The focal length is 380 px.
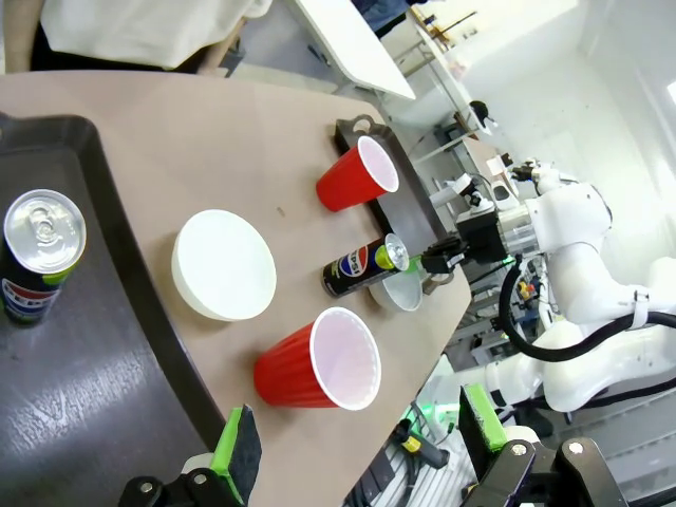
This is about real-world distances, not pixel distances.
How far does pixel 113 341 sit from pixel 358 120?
724 millimetres

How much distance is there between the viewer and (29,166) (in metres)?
0.260

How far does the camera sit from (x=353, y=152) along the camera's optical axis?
0.545 m

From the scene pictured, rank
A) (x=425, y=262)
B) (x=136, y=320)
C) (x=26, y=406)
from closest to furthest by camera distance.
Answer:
(x=26, y=406) → (x=136, y=320) → (x=425, y=262)

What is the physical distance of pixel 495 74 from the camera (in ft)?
11.071

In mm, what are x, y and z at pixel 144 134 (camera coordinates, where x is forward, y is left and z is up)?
(383, 221, 142)

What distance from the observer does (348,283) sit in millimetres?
503

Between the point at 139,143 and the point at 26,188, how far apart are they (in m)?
0.149

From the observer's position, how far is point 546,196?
521 mm

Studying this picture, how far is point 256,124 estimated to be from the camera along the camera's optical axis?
55.2 centimetres

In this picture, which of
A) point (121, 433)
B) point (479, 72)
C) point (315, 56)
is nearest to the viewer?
point (121, 433)

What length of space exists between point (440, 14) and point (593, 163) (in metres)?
2.275

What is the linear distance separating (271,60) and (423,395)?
2.326 m

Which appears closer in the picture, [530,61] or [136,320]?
[136,320]

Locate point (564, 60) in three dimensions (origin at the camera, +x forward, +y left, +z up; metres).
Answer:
(3.378, -2.563, 2.244)

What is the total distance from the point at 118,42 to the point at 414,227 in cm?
67.7

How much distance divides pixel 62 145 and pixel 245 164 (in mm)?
251

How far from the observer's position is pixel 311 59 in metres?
2.843

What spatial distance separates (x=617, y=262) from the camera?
3.502m

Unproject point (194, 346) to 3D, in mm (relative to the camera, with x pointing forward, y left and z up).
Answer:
(344, 137, -84)

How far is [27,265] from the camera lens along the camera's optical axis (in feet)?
0.502

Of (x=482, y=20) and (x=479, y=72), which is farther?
(x=479, y=72)

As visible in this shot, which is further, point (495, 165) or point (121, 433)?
point (495, 165)
